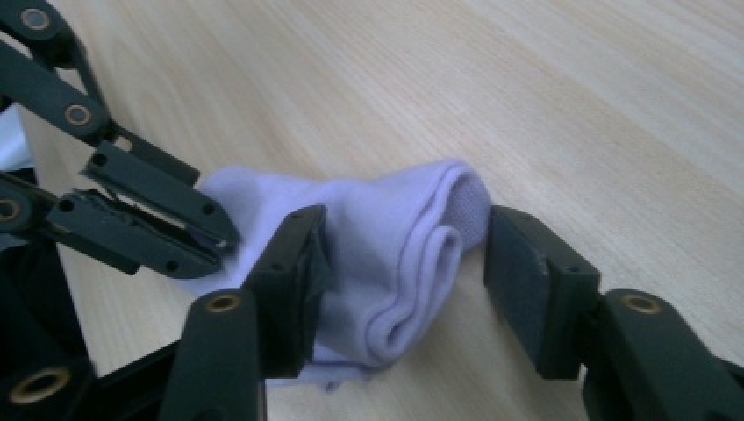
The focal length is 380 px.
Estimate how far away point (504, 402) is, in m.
0.099
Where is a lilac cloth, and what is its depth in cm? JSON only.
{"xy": [406, 220], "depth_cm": 8.2}
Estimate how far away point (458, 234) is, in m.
0.083
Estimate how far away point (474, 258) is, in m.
0.113
